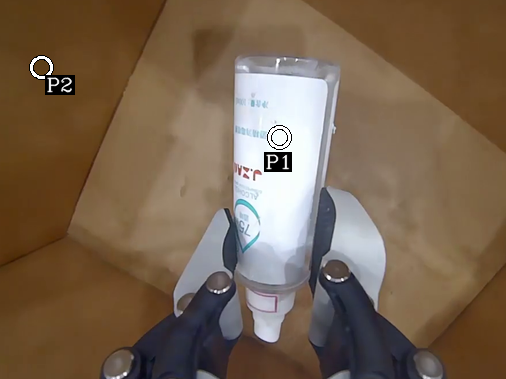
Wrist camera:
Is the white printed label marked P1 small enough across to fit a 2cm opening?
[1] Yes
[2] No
2
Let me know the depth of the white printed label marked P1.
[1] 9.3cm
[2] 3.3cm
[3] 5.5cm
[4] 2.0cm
1
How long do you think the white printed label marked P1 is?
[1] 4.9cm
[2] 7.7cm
2
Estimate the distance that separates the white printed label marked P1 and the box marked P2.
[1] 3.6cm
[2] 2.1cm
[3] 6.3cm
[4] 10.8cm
4
